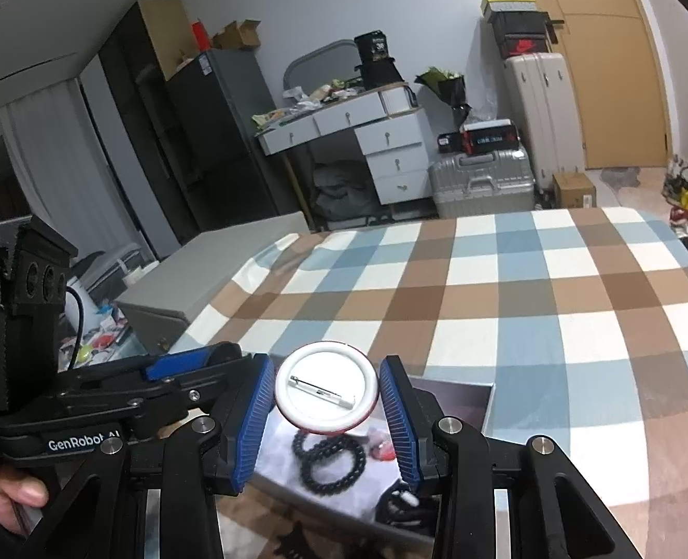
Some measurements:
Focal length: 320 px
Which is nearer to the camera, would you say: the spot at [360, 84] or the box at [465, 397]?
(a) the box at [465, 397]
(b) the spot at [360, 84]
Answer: (a)
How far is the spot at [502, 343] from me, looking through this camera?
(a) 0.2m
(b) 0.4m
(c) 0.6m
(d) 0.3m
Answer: (d)
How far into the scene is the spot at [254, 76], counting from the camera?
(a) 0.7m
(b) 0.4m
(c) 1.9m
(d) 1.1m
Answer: (c)
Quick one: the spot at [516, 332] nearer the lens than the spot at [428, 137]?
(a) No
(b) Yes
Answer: (b)
